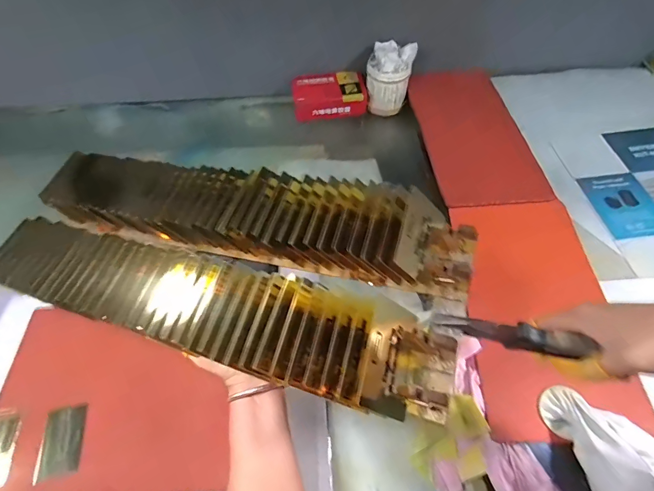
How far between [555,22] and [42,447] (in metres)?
1.319

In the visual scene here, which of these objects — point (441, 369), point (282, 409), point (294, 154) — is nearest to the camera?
point (441, 369)

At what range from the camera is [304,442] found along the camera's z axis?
1.594ft

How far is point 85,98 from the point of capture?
53.65 inches

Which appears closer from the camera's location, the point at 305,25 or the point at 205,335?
the point at 205,335

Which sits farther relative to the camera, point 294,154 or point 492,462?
point 294,154

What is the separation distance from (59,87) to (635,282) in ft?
5.613

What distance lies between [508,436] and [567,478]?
76mm

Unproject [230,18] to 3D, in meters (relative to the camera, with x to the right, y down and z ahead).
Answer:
(-0.354, -0.832, 1.361)

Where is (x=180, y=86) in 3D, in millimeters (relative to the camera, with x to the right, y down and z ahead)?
(-580, -627, 1463)

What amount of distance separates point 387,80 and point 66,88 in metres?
1.191

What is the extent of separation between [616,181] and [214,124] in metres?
0.825

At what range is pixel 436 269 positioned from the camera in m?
0.337

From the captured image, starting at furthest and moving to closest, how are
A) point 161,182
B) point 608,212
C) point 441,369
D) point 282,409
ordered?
point 608,212 > point 161,182 > point 282,409 > point 441,369

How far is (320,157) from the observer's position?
813 mm

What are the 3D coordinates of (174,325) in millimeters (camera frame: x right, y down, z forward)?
(-136, 71, 330)

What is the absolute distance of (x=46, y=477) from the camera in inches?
18.62

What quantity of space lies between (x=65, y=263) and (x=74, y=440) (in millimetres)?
263

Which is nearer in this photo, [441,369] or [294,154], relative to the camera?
[441,369]

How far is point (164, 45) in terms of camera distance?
4.552 ft

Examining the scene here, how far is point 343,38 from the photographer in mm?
1346

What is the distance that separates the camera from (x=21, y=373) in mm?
549

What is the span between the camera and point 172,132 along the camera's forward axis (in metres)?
0.853
